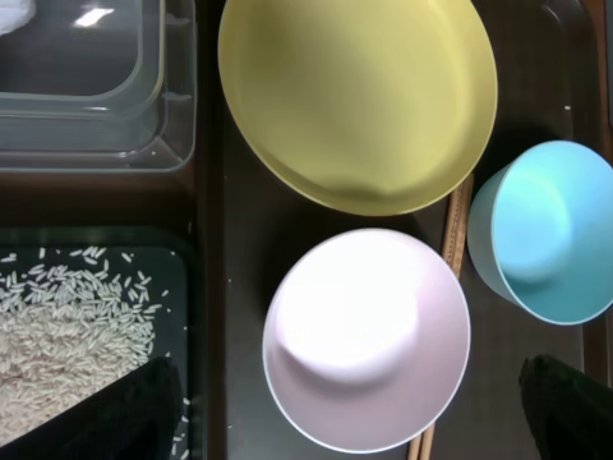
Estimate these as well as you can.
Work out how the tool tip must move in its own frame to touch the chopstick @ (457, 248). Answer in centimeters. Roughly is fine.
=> Measured from the fingertips in the gripper frame, the chopstick @ (457, 248) lies 8cm right, 7cm down and 19cm forward.
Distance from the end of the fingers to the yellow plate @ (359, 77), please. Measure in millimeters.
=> The gap is 226mm.
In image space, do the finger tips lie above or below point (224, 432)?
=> The finger tips appear above point (224, 432) in the photo.
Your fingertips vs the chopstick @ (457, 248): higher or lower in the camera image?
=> In the camera image, the fingertips appear lower than the chopstick @ (457, 248).
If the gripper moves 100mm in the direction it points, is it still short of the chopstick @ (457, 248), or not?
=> yes
